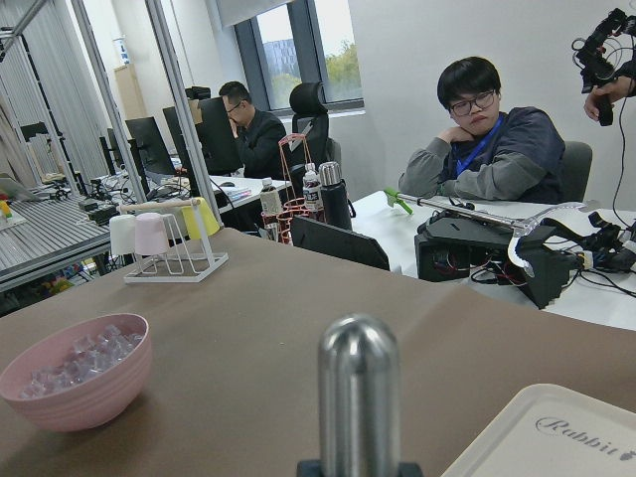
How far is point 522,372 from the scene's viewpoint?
0.560 metres

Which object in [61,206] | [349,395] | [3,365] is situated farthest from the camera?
[61,206]

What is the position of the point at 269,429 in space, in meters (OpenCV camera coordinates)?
(-0.060, 0.233, 0.556)

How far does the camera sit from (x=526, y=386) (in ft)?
1.762

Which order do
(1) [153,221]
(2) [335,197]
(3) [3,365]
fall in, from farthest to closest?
(2) [335,197] → (1) [153,221] → (3) [3,365]

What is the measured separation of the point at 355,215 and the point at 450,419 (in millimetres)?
1048

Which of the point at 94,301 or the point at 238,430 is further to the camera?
the point at 94,301

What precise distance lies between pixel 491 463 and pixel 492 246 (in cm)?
50.2

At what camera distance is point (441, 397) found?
547 millimetres

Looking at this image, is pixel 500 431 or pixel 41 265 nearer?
pixel 500 431

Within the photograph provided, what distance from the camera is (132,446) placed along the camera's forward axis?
1.894 feet

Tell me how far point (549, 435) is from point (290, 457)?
0.271m

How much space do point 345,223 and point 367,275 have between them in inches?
16.66

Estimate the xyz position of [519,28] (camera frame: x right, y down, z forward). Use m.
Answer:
(0.986, -1.030, 2.262)

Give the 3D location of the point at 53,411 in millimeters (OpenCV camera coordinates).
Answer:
(-322, 212, 554)

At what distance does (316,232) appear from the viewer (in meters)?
1.123

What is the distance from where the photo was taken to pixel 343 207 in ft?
4.242

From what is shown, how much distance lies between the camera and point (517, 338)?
0.623 metres

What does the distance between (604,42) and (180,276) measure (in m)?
1.132

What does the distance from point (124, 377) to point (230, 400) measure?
14.0 centimetres

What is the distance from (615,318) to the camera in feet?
2.583

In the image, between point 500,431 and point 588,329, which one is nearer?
point 500,431

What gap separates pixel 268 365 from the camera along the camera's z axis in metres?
0.681
